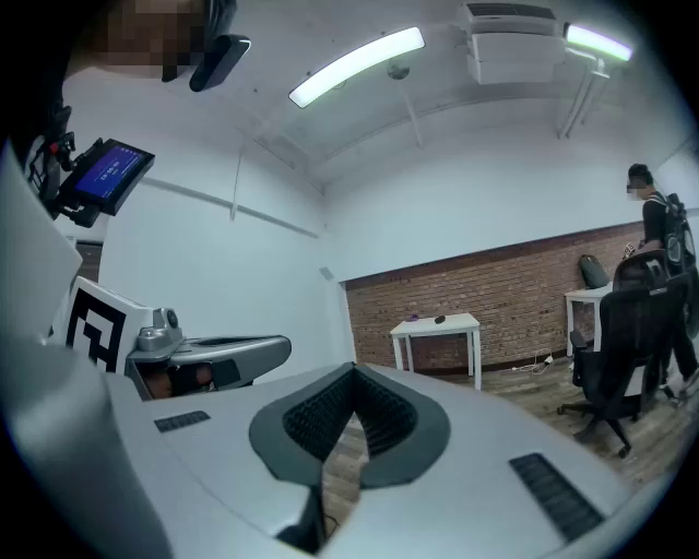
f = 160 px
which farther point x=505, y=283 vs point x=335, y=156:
point x=335, y=156
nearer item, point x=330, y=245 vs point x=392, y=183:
point x=392, y=183
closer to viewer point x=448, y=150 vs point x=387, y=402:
point x=387, y=402
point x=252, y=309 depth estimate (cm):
136
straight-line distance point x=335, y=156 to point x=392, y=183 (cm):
86
